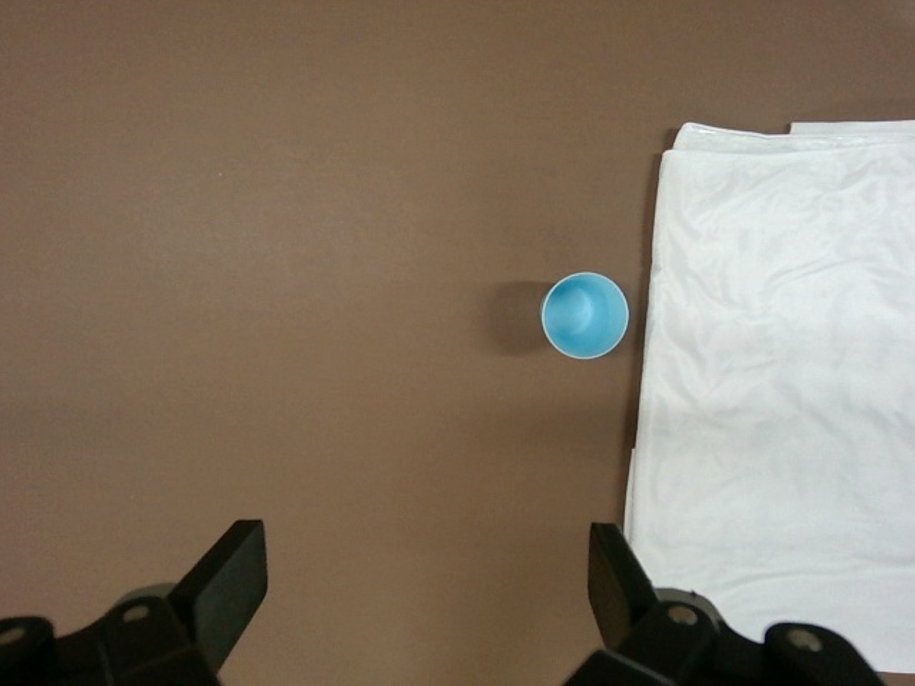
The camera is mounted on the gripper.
* **jaw tips to the blue cup forward along the gripper's pointing direction:** 15.8 in.
* **the blue cup left/right of gripper:** Right.
* **Wrist-cam up/down from the tool axis toward the blue cup:** Up.
